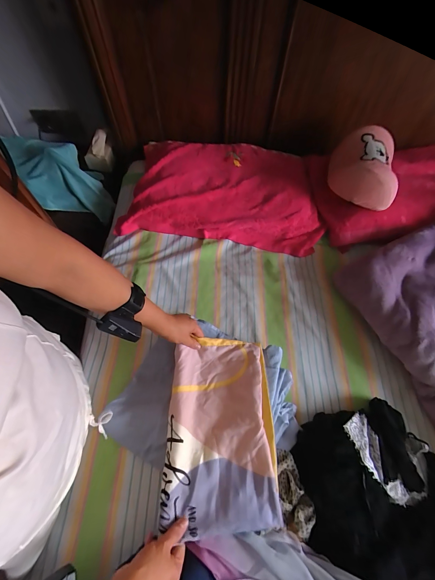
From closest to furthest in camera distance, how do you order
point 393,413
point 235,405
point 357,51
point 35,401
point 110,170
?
point 35,401 → point 235,405 → point 393,413 → point 357,51 → point 110,170

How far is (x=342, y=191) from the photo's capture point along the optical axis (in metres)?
0.80

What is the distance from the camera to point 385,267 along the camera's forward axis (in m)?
0.70

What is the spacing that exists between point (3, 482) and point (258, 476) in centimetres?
41.2

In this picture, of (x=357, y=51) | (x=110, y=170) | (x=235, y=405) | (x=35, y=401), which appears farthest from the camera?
(x=110, y=170)

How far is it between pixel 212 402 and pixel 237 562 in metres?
0.26

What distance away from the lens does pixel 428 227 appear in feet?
2.47

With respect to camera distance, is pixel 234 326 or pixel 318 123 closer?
pixel 234 326

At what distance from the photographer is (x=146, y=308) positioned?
0.48 m

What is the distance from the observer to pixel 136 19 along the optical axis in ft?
2.05

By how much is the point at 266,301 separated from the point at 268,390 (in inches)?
11.33

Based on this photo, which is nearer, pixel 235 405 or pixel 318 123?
pixel 235 405

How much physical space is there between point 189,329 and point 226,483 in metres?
0.30

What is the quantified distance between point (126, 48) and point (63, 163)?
39.3 centimetres

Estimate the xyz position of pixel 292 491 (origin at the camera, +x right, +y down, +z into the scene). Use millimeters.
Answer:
(151, 408, 518)

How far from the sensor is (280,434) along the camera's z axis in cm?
56.1

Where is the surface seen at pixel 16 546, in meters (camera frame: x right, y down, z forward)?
(-0.209, 0.266, 0.266)

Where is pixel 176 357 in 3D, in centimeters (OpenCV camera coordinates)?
(-9.0, 15.1, 56.9)

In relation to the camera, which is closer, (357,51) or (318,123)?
(357,51)

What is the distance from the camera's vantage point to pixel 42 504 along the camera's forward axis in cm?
28.2

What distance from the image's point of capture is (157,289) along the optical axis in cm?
76.3

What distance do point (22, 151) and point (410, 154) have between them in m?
1.37

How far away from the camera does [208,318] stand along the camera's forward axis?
731 millimetres
